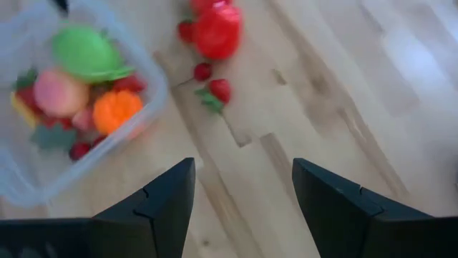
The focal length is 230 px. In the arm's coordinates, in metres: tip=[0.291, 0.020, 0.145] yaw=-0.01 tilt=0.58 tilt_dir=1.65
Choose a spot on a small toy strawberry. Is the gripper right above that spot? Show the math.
Small toy strawberry: pixel (215, 94)
Going straight down, the gripper lands at: (245, 174)
Offset right in the image ~ -0.032 m
Offset up in the image ~ 0.085 m
Image right, in the arm's axes = (cos(yaw), sin(yaw)) = (cos(-0.01), sin(-0.01)) = (1.000, -0.010)
Image up, in the arm's axes = (-sin(yaw), cos(yaw)) = (0.010, 1.000)
Move = offset right * image right + offset up * image up = -0.032 * (1.000, -0.010) + 0.085 * (0.010, 1.000) = (-0.031, 0.085) m
New position = tip + move = (0.291, 0.020) + (-0.031, 0.085) = (0.260, 0.105) m
Length of the move = sqrt((-0.031)**2 + 0.085**2) = 0.090 m
Lined up (within 0.02 m)? 0.090 >= 0.02, so no
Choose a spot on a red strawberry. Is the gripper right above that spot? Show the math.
Red strawberry: pixel (187, 24)
Going straight down, the gripper lands at: (245, 174)
Offset right in the image ~ -0.069 m
Offset up in the image ~ 0.176 m
Image right, in the arm's axes = (cos(yaw), sin(yaw)) = (cos(-0.01), sin(-0.01)) = (1.000, -0.010)
Image up, in the arm's axes = (-sin(yaw), cos(yaw)) = (0.010, 1.000)
Move = offset right * image right + offset up * image up = -0.069 * (1.000, -0.010) + 0.176 * (0.010, 1.000) = (-0.067, 0.177) m
New position = tip + move = (0.291, 0.020) + (-0.067, 0.177) = (0.224, 0.197) m
Length of the move = sqrt((-0.067)**2 + 0.177**2) = 0.189 m
Lined up (within 0.02 m)? 0.189 >= 0.02, so no
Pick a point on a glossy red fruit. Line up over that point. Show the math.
Glossy red fruit: pixel (218, 24)
Going straight down, the gripper lands at: (245, 174)
Offset right in the image ~ -0.028 m
Offset up in the image ~ 0.152 m
Image right, in the arm's axes = (cos(yaw), sin(yaw)) = (cos(-0.01), sin(-0.01)) = (1.000, -0.010)
Image up, in the arm's axes = (-sin(yaw), cos(yaw)) = (0.010, 1.000)
Move = offset right * image right + offset up * image up = -0.028 * (1.000, -0.010) + 0.152 * (0.010, 1.000) = (-0.026, 0.152) m
New position = tip + move = (0.291, 0.020) + (-0.026, 0.152) = (0.265, 0.172) m
Length of the move = sqrt((-0.026)**2 + 0.152**2) = 0.154 m
Lined up before the move (within 0.02 m)? 0.154 >= 0.02, so no
